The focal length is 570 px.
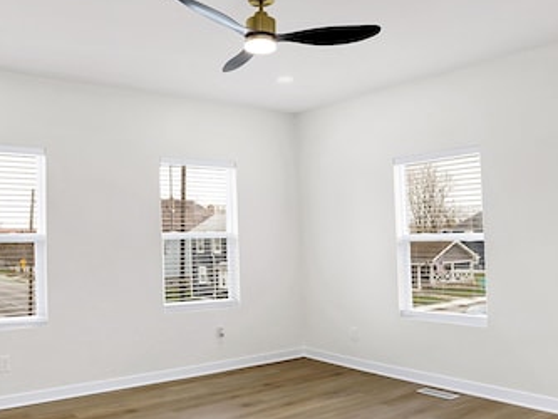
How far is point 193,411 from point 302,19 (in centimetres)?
291

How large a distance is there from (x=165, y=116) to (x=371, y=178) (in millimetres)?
2074

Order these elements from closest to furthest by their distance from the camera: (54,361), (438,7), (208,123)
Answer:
(438,7) → (54,361) → (208,123)

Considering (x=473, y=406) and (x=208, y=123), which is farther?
(x=208, y=123)

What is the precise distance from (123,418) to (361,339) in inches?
103

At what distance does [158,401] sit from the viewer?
4440 millimetres

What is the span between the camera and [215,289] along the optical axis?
5.73m

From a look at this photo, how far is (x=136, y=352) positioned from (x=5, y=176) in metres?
1.90

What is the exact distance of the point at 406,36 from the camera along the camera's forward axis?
419 cm

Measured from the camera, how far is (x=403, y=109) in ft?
17.7

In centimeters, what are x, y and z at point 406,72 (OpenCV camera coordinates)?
(107, -115, 507)

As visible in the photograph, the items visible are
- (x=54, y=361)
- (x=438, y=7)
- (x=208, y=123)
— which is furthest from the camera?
(x=208, y=123)

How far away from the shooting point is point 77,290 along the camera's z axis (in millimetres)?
4659

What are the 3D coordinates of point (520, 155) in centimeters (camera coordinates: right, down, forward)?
(183, -40, 457)

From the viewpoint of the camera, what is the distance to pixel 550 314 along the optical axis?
436cm

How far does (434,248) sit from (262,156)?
2045mm

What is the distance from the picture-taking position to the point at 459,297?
4998 millimetres

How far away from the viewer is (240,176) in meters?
5.94

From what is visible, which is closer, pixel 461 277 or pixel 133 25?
pixel 133 25

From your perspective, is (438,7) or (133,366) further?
(133,366)

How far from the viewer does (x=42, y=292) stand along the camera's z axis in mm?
4502

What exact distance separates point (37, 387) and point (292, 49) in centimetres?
335

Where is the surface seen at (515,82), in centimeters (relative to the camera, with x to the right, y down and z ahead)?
(179, -95, 463)
